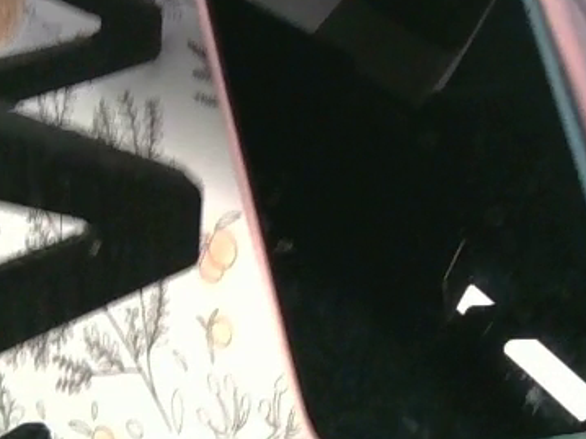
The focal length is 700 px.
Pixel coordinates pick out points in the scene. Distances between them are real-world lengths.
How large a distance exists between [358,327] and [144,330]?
7.3 cm

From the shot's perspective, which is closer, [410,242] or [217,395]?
[410,242]

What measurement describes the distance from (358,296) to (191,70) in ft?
0.254

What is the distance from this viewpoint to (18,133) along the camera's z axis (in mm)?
87

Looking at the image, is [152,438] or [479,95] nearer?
[479,95]

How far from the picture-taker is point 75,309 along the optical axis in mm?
102

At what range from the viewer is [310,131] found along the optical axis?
146mm

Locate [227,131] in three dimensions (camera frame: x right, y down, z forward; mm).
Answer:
(-16, -22, 174)

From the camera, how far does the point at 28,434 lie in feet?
0.300

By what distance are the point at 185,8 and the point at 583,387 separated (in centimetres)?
13.1

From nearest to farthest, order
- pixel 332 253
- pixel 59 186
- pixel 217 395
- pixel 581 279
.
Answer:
pixel 59 186 → pixel 581 279 → pixel 332 253 → pixel 217 395

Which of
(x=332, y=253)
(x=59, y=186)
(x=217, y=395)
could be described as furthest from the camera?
(x=217, y=395)

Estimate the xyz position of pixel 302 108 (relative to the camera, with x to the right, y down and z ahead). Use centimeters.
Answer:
(0.2, -2.3, 14.8)

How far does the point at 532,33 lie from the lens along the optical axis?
12.0 centimetres

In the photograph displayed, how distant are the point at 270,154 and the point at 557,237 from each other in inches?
2.48

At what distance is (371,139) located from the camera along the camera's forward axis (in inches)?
5.43

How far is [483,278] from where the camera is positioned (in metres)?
0.125

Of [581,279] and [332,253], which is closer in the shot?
[581,279]

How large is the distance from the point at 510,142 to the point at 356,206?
33 millimetres

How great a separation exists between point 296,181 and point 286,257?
1.6cm

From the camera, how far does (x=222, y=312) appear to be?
0.175m

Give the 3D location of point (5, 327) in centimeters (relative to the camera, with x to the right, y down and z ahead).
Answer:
(-3.9, 1.5, 9.9)

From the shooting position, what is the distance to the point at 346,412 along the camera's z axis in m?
0.141
